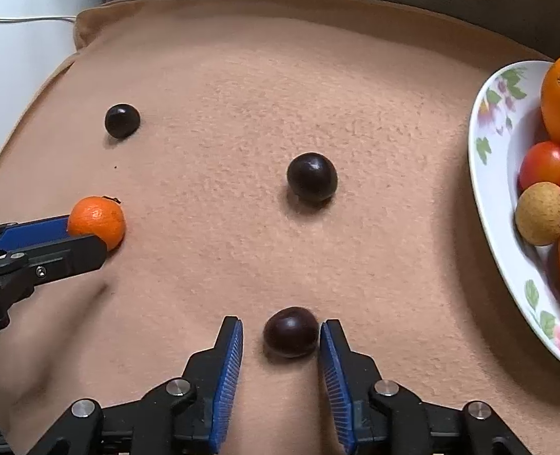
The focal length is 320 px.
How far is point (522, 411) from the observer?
0.09m

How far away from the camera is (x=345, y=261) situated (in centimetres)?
14.2

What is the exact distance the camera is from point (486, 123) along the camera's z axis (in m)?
0.12

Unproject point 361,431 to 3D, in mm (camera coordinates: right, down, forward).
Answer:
(20, 49, 64)

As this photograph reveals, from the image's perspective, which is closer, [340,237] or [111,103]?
[340,237]

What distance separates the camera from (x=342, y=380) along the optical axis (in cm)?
8.2

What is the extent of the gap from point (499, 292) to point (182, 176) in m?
0.18

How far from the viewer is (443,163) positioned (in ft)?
0.48

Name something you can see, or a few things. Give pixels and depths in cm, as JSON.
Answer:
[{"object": "tan fleece blanket", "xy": [255, 93], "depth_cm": 19.4}, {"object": "glossy dark-purple fruit", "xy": [291, 333], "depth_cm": 11.9}, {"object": "white plate", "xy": [494, 165], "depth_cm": 11.8}]

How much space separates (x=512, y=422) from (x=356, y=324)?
92 mm

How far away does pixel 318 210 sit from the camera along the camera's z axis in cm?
15.4

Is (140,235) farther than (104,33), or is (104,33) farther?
(104,33)

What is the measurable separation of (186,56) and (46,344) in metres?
0.25

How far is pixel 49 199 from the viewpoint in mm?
216

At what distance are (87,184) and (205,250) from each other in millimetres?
125

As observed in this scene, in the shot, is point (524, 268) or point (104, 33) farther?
point (104, 33)

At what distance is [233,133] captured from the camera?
0.608 ft

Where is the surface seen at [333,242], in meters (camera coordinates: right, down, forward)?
(0.025, 0.007, 0.147)
